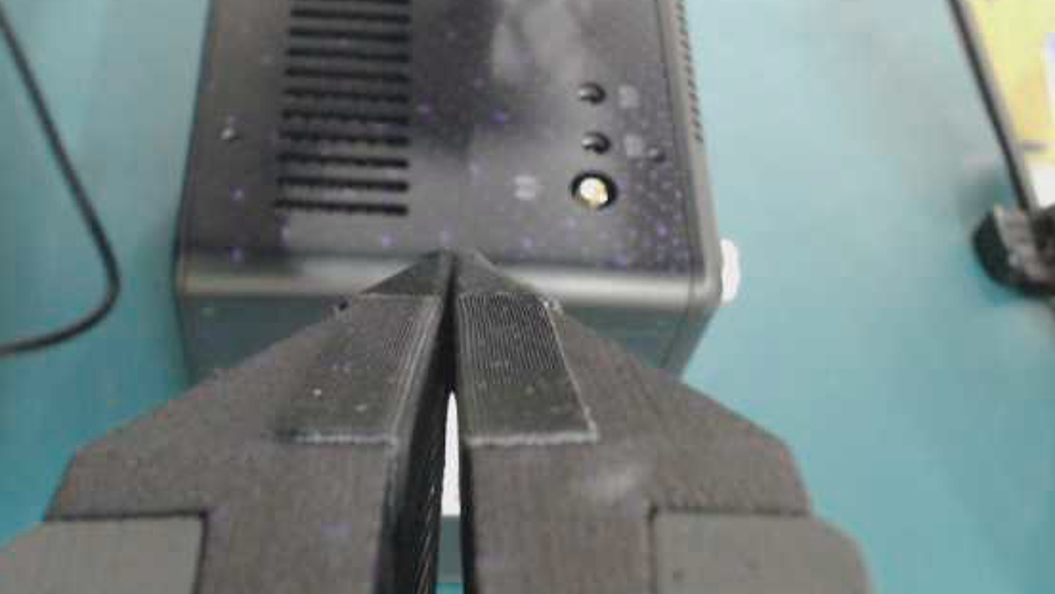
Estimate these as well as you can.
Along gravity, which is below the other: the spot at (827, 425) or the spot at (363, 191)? spot at (827, 425)
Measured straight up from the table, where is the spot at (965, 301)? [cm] 0.0
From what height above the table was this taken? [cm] 40.1
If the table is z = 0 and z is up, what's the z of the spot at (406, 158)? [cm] 18.5
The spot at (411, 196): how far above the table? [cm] 18.5
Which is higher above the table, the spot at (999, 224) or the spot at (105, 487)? spot at (105, 487)
